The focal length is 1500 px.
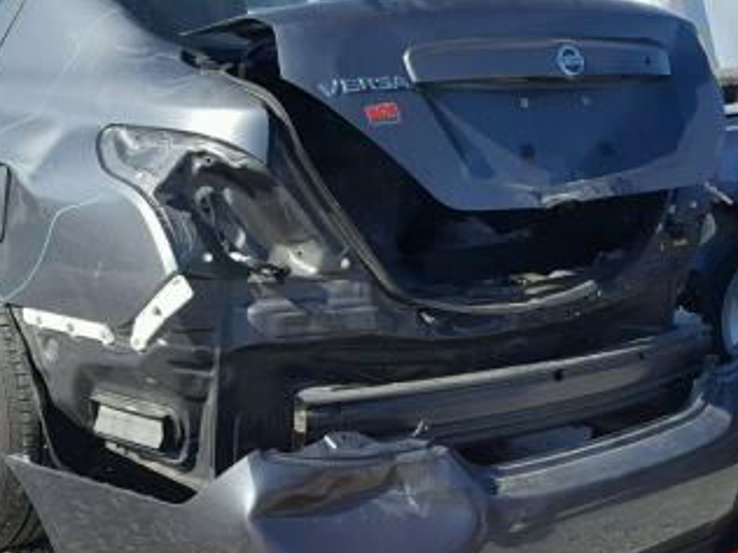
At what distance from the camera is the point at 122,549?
3070mm

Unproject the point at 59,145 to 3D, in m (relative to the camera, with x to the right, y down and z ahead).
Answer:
(-0.68, -0.29, 3.27)

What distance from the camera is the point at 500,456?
3472 millimetres

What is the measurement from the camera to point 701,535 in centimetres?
362

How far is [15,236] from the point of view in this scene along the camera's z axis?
3.34 meters

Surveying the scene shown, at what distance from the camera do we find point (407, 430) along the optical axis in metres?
3.18

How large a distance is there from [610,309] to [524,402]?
0.42 metres

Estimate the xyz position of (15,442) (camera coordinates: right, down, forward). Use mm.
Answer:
(-809, 379, 3398)

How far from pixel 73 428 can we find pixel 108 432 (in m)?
0.20

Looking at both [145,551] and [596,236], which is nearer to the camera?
[145,551]

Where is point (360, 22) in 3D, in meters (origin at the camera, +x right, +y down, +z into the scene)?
(-0.02, -0.54, 3.18)

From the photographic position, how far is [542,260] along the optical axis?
3674 millimetres

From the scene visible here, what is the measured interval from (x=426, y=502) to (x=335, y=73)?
2.93ft

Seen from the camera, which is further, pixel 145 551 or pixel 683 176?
pixel 683 176

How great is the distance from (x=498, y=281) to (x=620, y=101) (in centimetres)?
52

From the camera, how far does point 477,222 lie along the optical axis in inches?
141

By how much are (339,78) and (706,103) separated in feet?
3.72

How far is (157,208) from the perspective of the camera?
9.92 feet

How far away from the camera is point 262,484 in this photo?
2.89 meters

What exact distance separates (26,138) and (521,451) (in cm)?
135
